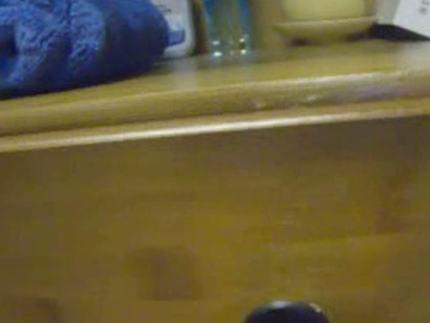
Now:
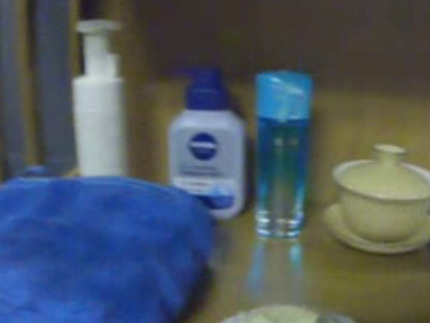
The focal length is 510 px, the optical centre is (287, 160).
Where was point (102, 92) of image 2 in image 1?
out of view
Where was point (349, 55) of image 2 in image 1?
out of view
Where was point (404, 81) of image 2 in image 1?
out of view
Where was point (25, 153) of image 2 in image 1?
out of view
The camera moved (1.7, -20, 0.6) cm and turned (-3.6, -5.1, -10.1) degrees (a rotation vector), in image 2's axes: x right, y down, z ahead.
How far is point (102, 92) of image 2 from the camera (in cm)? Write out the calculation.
Same point in image 1: out of view, so can't triangulate
Depth by eye ≈ 40.5 cm
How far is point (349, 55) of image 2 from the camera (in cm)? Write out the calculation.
Same point in image 1: out of view, so can't triangulate
Depth by eye ≈ 43.2 cm
